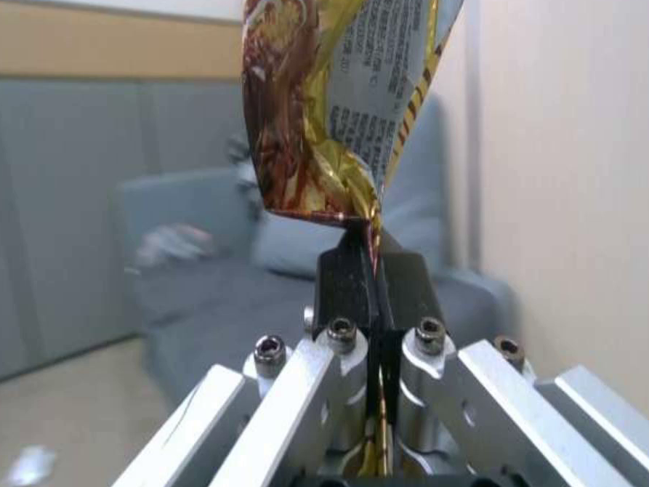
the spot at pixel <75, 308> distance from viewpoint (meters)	1.528
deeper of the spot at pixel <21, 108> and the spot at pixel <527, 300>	spot at pixel <21, 108>
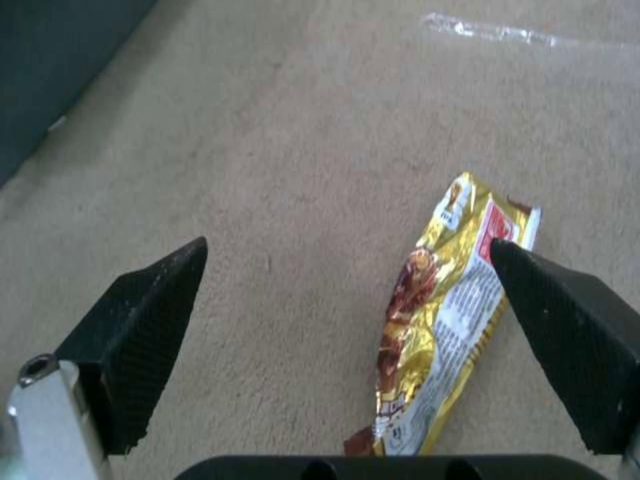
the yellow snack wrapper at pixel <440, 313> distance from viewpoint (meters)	0.222
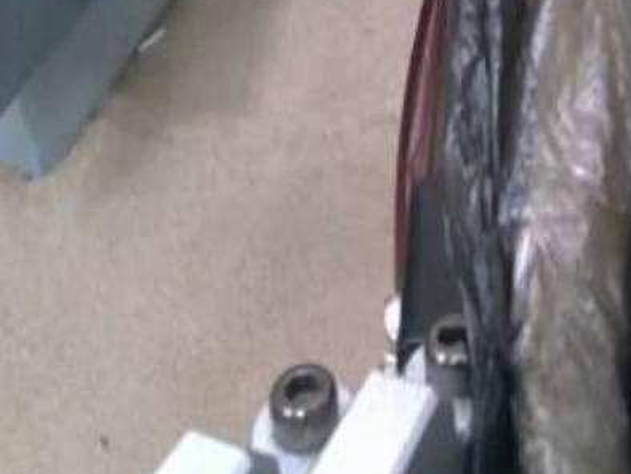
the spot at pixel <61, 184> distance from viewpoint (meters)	0.547
